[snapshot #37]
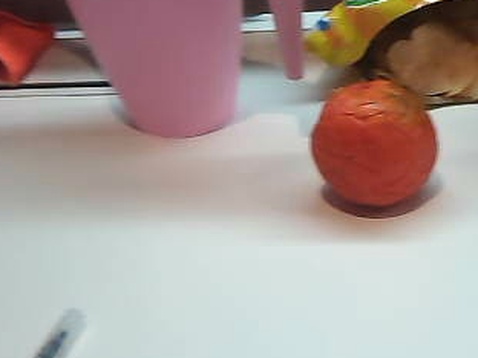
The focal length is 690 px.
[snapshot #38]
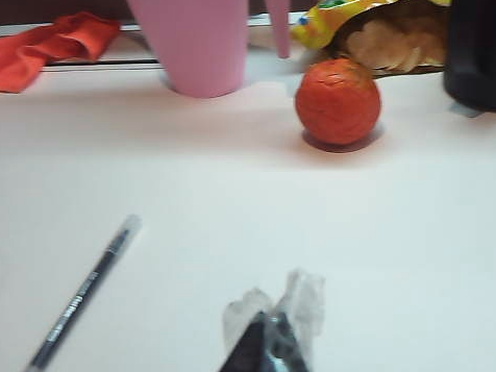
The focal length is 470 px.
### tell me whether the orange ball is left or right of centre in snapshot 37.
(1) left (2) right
2

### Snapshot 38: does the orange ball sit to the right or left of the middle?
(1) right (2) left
1

